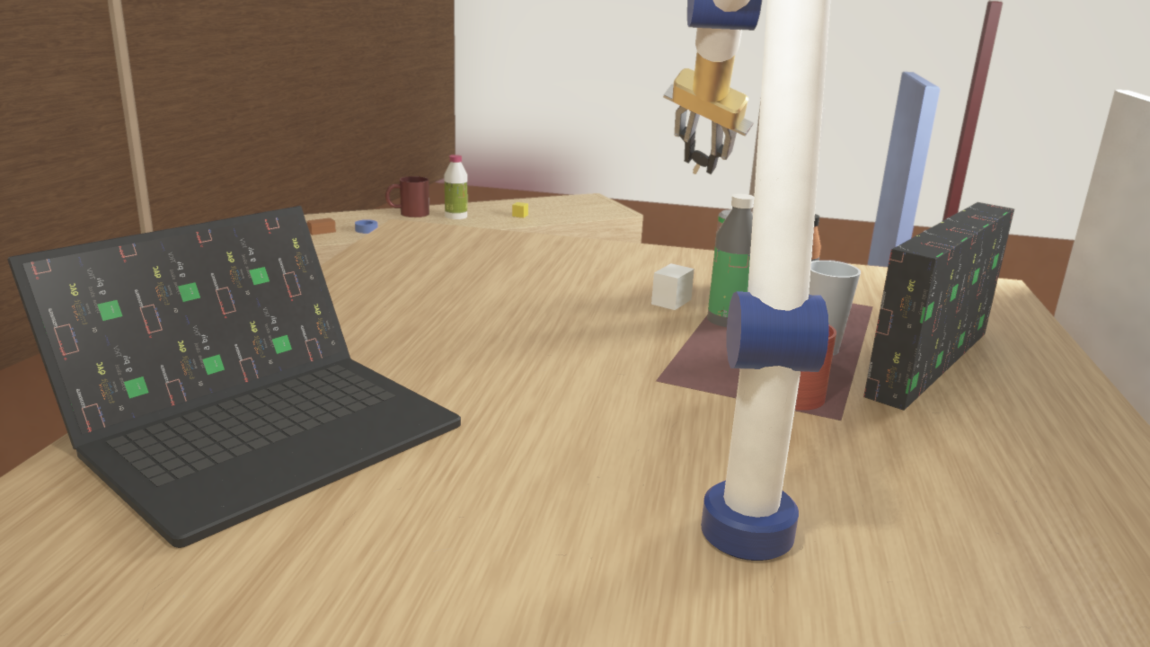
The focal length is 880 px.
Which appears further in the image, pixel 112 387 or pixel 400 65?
pixel 400 65

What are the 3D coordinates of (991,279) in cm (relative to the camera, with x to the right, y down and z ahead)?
(56.5, -6.0, 119.2)

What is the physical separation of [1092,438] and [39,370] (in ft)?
10.580

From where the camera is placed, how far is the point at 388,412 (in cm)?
93.7

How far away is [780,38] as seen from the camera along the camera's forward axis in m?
0.666

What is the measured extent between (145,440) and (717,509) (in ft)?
1.813

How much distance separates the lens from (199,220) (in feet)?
12.717

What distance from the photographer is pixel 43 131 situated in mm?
3075

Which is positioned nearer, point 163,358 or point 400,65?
point 163,358

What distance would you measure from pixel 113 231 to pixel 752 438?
3.374 meters

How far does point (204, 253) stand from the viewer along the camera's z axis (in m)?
0.960

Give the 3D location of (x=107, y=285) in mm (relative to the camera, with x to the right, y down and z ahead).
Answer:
(-472, -39, 887)

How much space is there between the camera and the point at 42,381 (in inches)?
118.11

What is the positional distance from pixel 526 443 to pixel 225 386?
33.5 cm

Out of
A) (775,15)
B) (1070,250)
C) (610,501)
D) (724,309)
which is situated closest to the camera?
(775,15)

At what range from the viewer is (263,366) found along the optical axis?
3.229ft

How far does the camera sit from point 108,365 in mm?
875
